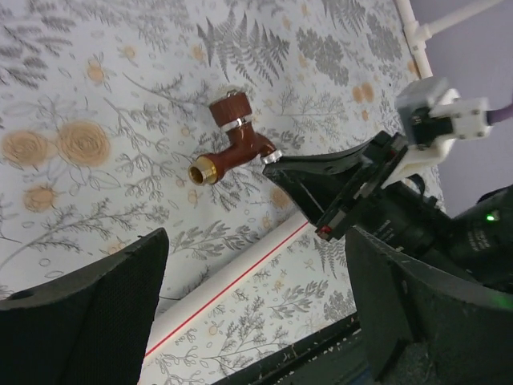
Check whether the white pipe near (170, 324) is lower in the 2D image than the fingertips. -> yes
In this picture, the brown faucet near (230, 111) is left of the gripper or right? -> left
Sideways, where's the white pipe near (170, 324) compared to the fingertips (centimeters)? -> left by 7 cm
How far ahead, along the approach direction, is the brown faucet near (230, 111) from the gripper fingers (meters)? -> 0.16 m
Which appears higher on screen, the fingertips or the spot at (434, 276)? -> the fingertips
